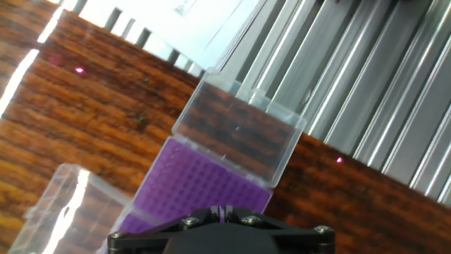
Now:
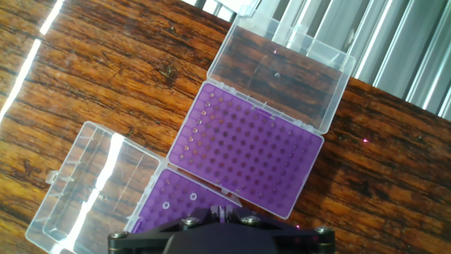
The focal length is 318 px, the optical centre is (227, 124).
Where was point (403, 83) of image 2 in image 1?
[351, 141]
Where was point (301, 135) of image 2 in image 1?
[253, 188]
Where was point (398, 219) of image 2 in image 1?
out of view
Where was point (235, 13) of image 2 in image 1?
[203, 71]
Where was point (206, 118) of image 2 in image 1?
[169, 169]
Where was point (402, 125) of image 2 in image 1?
[347, 178]
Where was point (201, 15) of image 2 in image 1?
[173, 70]
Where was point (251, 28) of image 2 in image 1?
[218, 84]
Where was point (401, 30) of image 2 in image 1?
[353, 93]
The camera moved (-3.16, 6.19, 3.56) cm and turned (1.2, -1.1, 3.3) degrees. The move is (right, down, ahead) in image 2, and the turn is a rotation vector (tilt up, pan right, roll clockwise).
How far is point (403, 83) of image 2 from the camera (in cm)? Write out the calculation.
Same point in image 1: (351, 141)
Lens distortion: small
With the camera's turn undone = (351, 141) rotated by (-1.2, 1.1, -3.3) degrees = (359, 140)
Shift in y = 140 - 83 = 57 px
Pixels from centre = 140 - 124 = 16 px
Depth = (focal length * move down - pixels from centre * move ahead) / shift = (318 * 6.19 - 16 * 3.56) / 57 = (1968.42 - 56.96) / 57 = 1911.46 / 57 = 33.5 cm
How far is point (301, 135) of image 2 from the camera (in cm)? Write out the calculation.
Same point in image 1: (253, 188)
Lens distortion: small
With the camera's turn undone = (253, 188) rotated by (-1.2, 1.1, -3.3) degrees = (263, 193)
Shift in y = 193 - 135 = 58 px
Pixels from centre = 193 - 124 = 69 px
Depth = (focal length * move down - pixels from centre * move ahead) / shift = (318 * 6.19 - 69 * 3.56) / 58 = (1968.42 - 245.64) / 58 = 1722.78 / 58 = 29.7 cm
